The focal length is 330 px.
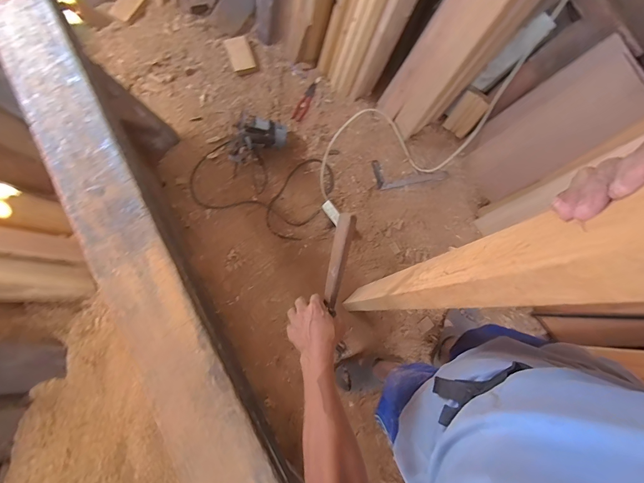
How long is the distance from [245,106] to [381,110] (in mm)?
596

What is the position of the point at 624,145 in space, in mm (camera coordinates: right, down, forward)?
(859, -272, 945)

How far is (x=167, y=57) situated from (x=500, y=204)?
5.076 ft

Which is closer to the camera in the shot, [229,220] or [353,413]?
[353,413]

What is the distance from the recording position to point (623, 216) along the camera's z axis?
0.693ft

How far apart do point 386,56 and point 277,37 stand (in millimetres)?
531

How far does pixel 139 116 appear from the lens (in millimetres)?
1141

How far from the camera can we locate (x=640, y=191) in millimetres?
219

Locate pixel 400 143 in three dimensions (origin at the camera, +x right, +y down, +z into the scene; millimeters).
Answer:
(319, -400, 1359)

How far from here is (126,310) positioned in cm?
72.7

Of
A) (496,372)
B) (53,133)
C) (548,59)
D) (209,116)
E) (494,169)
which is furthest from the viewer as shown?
(209,116)

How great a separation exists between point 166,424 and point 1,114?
4.000ft

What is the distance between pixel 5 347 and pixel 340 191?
1150 millimetres

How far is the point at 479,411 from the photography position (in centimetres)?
38.9

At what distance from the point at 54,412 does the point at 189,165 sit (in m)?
0.945

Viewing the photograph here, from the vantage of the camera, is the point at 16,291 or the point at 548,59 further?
the point at 548,59

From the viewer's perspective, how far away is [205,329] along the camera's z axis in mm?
724

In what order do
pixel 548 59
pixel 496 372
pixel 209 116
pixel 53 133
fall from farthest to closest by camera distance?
pixel 209 116 > pixel 548 59 > pixel 53 133 > pixel 496 372

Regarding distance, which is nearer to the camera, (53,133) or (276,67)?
(53,133)

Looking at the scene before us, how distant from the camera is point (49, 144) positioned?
83.2 cm

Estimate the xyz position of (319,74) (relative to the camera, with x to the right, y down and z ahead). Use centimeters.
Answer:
(-1.1, -73.8, 147.2)

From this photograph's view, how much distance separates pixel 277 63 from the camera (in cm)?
148.5

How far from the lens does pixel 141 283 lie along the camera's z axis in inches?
29.14
